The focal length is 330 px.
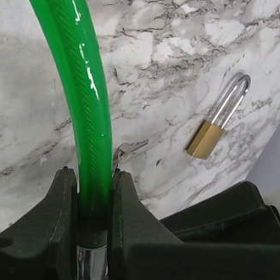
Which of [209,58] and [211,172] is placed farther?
[211,172]

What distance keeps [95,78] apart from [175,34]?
7.37 inches

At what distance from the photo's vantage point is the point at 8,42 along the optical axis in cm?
15.9

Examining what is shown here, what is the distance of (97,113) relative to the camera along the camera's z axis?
9.6 cm

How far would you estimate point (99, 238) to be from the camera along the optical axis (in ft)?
0.25

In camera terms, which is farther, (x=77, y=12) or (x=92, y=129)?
(x=92, y=129)

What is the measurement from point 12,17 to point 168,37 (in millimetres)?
133

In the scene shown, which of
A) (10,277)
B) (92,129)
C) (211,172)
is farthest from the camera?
(211,172)

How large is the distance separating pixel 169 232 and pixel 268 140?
716 millimetres

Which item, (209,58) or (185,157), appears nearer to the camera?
(209,58)

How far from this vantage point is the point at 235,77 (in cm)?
40.2

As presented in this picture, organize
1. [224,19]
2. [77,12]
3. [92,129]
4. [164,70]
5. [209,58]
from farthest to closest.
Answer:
[209,58]
[224,19]
[164,70]
[92,129]
[77,12]

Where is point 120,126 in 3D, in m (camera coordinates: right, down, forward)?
(-0.017, -0.011, 0.276)

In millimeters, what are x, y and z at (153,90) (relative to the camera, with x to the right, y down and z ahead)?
(11, -42, 283)

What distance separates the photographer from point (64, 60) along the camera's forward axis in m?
0.08

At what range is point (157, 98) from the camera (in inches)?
11.62

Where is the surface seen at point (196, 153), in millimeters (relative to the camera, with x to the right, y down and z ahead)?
(68, 16, 410)

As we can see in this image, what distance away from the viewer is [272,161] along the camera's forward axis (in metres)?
0.78

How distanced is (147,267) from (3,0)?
0.492 ft

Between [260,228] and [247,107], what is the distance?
1.015 feet

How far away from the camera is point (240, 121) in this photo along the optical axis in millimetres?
513

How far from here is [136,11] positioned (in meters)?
0.21

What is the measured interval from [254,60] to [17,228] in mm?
393
